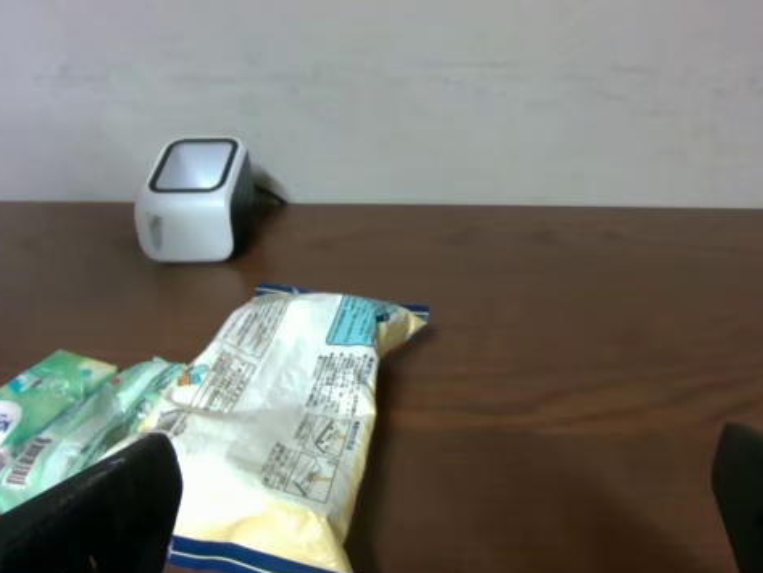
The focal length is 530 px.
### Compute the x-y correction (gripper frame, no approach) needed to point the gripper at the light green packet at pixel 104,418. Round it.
To center the light green packet at pixel 104,418 on the tool axis, the gripper moves 7 in to the left and 4 in down.

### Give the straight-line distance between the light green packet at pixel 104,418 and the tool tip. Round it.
The light green packet at pixel 104,418 sits 10 in from the gripper's fingertips.

